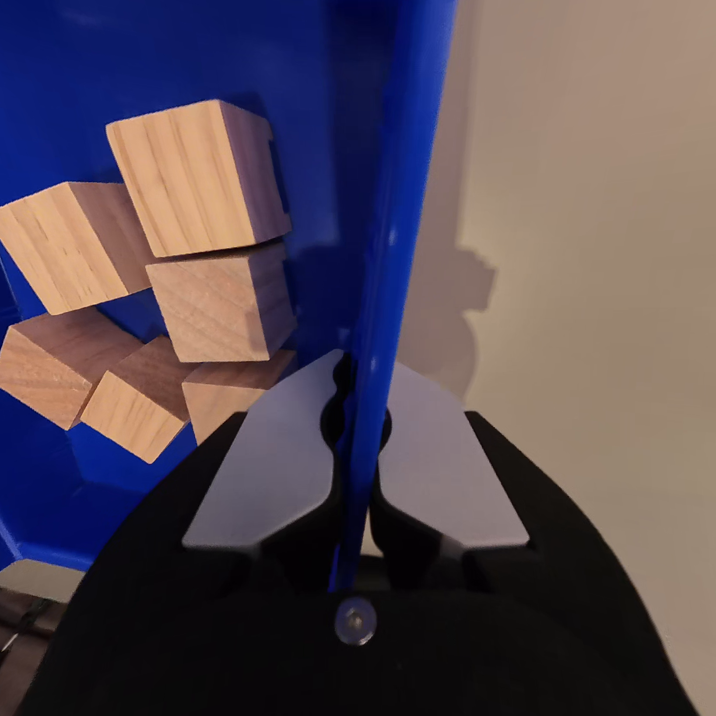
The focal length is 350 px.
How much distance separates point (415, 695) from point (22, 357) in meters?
0.188

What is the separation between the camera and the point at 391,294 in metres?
0.067

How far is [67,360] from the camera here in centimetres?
14.9

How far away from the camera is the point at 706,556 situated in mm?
199

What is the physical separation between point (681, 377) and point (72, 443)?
1.109 feet

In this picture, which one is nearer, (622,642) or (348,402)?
(622,642)

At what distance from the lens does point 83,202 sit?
119mm

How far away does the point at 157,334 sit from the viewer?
0.570 ft

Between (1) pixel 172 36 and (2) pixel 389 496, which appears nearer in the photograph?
(2) pixel 389 496

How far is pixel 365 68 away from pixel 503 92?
0.047 metres

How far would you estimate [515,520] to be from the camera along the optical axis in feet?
0.219

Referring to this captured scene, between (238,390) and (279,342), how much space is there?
0.98 inches

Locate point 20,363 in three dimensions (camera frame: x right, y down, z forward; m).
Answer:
(-0.142, 0.003, 0.150)

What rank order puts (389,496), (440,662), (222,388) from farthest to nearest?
(222,388) → (389,496) → (440,662)

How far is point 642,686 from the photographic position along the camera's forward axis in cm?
4.4

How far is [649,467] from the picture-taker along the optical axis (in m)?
0.179

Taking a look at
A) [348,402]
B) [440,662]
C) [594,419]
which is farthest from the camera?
[594,419]

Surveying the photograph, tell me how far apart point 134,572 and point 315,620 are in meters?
0.034

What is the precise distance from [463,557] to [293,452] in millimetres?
43

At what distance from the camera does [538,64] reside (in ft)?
0.393

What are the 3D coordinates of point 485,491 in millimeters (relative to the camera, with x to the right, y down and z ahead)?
(27, 28, 73)

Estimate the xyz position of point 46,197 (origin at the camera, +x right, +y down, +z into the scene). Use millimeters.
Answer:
(-101, -52, 119)

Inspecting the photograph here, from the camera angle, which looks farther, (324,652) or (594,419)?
(594,419)
